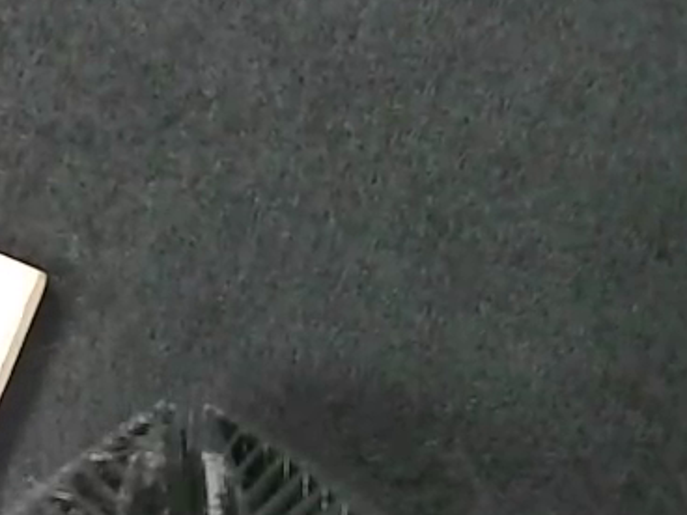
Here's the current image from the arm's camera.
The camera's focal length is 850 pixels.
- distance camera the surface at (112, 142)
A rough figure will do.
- 6 in
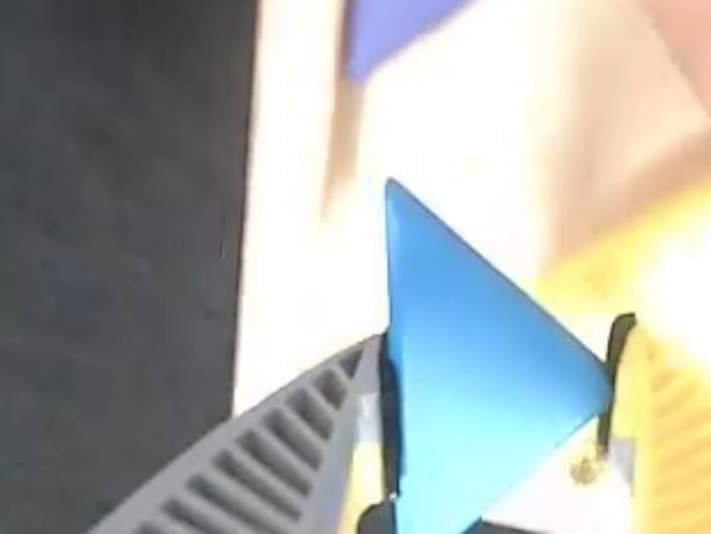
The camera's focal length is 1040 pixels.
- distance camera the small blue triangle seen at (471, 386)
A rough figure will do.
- 5 in
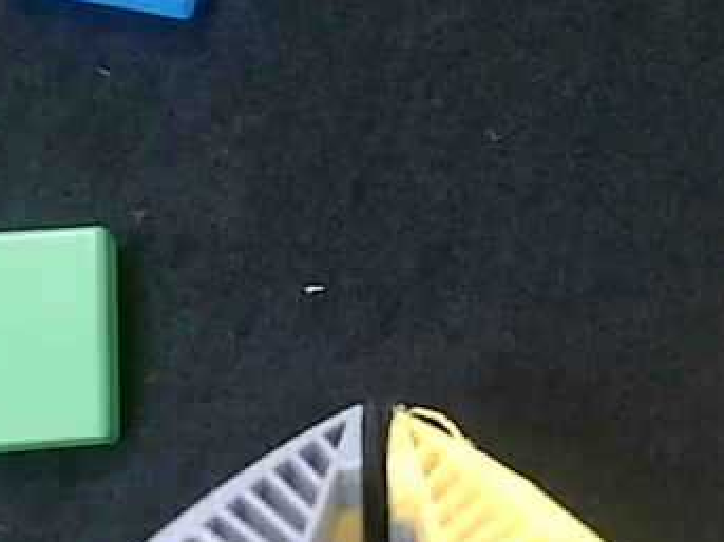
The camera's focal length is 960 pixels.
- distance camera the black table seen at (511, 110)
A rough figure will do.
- 7 in
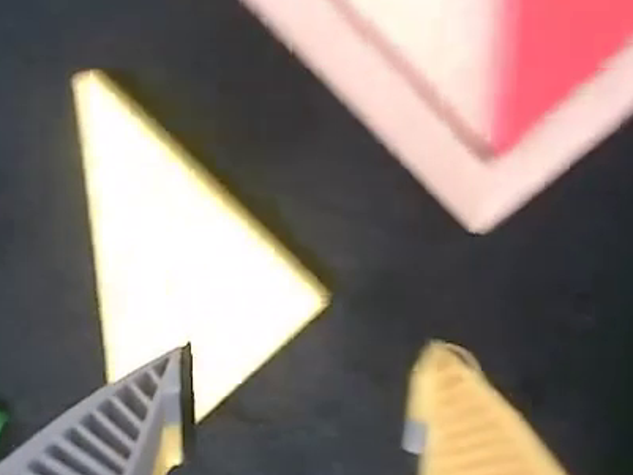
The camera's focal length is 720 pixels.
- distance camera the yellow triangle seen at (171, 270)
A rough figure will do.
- 6 in
